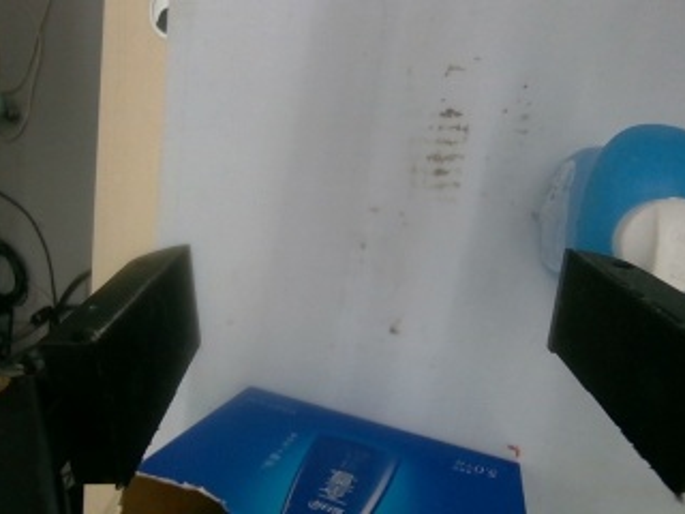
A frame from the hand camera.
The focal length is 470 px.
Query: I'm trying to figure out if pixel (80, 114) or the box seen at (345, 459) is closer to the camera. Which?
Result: the box seen at (345, 459)
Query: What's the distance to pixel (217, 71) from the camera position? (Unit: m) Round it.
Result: 0.41 m
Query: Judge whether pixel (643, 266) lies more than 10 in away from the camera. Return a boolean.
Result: false
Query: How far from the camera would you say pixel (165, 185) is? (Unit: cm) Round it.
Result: 44 cm
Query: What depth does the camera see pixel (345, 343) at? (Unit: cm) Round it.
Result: 41 cm
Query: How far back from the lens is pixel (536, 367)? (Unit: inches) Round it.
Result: 14 in
